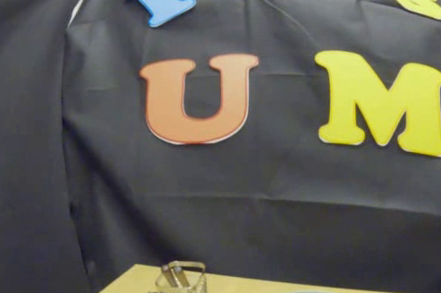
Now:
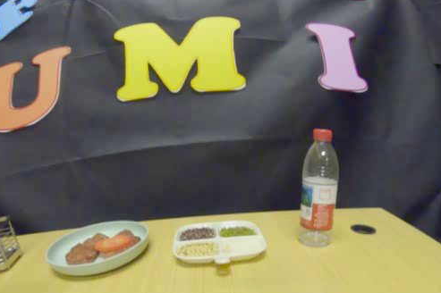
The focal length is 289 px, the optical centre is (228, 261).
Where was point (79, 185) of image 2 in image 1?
[265, 228]
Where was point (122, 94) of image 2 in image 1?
[324, 133]
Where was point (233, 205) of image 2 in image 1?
[415, 282]
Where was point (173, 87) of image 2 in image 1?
[381, 139]
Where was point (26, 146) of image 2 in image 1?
[200, 167]
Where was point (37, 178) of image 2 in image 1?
[212, 208]
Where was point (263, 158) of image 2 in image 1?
out of view
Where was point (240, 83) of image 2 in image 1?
out of view
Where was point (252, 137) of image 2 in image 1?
out of view
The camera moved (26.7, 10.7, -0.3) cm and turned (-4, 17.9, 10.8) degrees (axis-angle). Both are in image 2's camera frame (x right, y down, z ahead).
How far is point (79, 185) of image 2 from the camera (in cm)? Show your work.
Same point in image 1: (265, 228)
Lens distortion: too large to triangulate
Depth ≈ 70.8 cm
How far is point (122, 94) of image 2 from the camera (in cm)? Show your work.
Same point in image 1: (324, 133)
Lens distortion: too large to triangulate
Depth ≈ 61.9 cm
